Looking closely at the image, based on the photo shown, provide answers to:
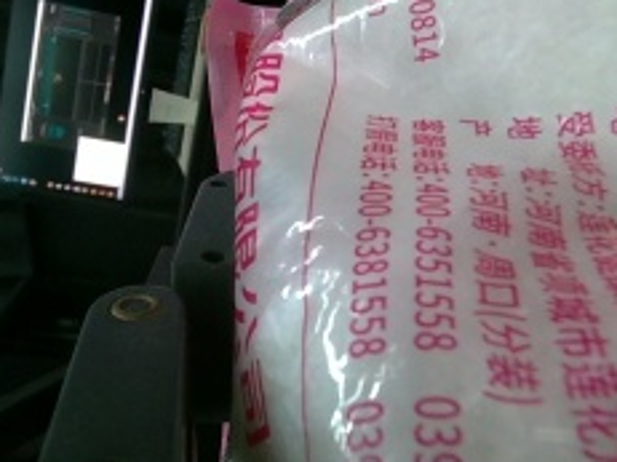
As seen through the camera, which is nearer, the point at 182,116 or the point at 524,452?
the point at 524,452

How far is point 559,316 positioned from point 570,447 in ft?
0.053

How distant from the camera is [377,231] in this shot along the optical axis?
8.1 cm

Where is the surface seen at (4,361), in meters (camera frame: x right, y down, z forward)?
(-0.870, 0.374, 1.637)

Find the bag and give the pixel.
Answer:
(556,231)

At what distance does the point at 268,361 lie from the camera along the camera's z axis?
77mm

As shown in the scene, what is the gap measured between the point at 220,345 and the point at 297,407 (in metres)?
0.017

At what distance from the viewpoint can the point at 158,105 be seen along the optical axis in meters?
1.395

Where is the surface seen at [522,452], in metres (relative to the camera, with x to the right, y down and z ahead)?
(0.023, 0.023, 0.062)

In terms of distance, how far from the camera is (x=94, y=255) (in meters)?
2.039

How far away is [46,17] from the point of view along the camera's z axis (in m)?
1.623

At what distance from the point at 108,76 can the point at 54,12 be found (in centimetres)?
22.6

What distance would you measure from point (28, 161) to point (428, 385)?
1.855 m

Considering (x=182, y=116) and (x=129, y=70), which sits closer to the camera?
(x=182, y=116)

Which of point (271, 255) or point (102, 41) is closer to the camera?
point (271, 255)

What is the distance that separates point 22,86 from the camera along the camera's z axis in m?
1.647

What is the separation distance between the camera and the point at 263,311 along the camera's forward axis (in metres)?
0.081

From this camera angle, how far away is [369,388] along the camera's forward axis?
0.225ft
